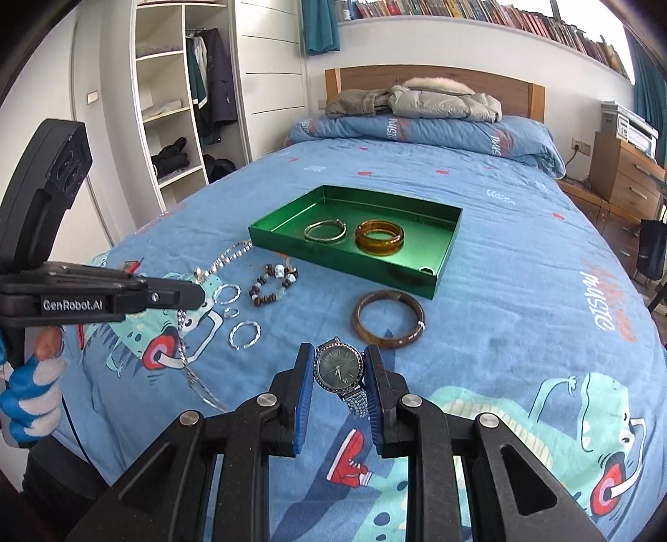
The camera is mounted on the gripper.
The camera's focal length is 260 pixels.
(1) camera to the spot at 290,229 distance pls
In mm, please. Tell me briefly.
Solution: From the lens, the spot at 290,229 is about 447 mm away.
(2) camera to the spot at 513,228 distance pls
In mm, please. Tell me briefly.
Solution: From the lens, the spot at 513,228 is about 413 mm away.
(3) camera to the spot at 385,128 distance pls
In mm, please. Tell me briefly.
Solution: From the lens, the spot at 385,128 is about 1183 mm away.
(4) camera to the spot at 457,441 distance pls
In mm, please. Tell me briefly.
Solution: From the lens, the spot at 457,441 is about 56 mm away.
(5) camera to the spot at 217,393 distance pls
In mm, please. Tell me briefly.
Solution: From the lens, the spot at 217,393 is about 216 mm away.
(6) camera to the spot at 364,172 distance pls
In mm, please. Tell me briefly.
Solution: From the lens, the spot at 364,172 is about 713 mm away.
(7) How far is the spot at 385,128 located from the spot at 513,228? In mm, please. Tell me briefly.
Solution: Measured point to point, the spot at 385,128 and the spot at 513,228 are 1019 mm apart.
